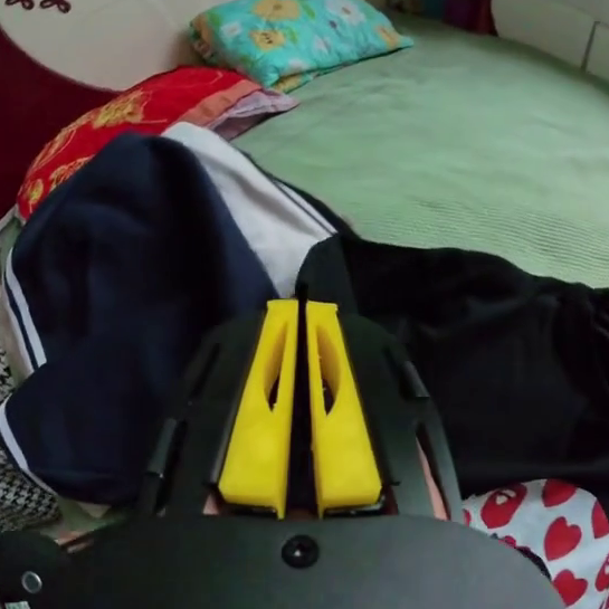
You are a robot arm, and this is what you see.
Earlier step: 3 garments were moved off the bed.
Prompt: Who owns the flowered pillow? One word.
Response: Unknown

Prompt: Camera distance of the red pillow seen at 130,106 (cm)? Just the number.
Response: 51.4

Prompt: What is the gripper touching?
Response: It seems to be at the black garment, but whether it is gripping the fabric isn't clear.

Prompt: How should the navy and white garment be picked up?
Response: Pinch a fold of the fabric gently and lift it slowly so it doesn't snag or drag other clothes.

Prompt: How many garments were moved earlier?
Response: Earlier, 3 garments were moved off the bed.

